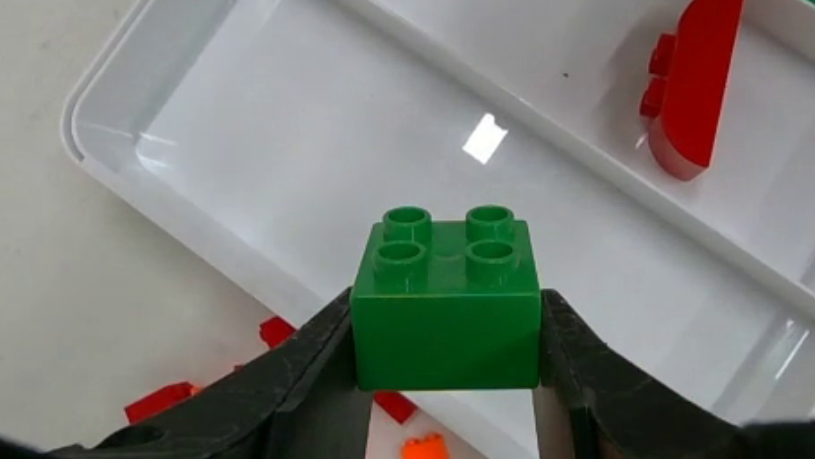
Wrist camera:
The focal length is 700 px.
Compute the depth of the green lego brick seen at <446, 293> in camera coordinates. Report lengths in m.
That's 0.116 m.
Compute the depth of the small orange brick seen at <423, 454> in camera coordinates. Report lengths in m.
That's 0.257 m.
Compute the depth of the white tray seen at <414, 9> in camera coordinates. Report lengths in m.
That's 0.275 m.
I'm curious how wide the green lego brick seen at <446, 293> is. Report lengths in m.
Just about 0.031 m.
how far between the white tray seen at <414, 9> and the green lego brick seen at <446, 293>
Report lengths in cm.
Estimated: 18.7 cm.
